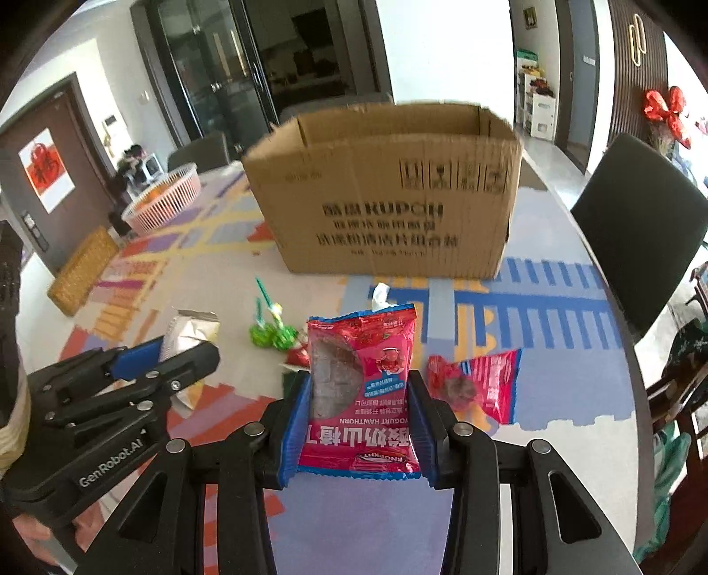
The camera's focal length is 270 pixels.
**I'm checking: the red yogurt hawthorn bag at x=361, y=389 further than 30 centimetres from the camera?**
Nope.

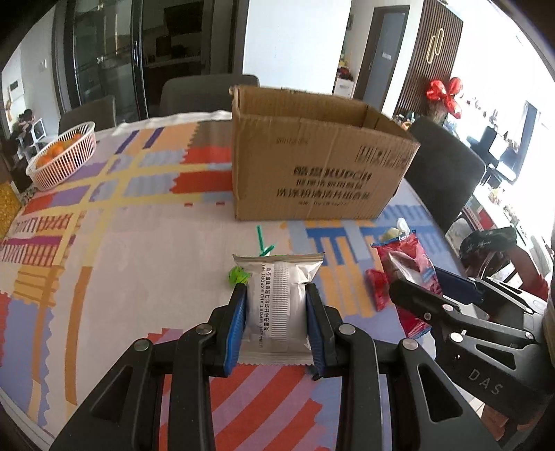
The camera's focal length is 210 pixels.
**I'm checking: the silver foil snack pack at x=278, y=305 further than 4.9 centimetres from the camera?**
Yep.

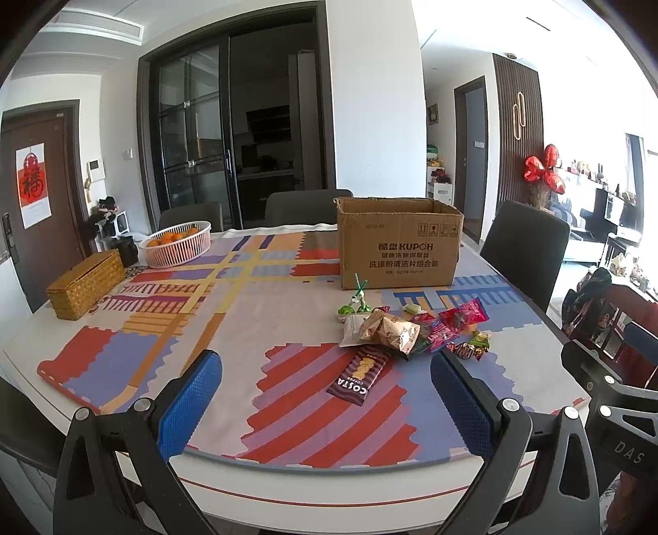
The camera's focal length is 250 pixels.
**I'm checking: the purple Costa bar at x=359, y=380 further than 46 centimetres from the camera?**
Nope.

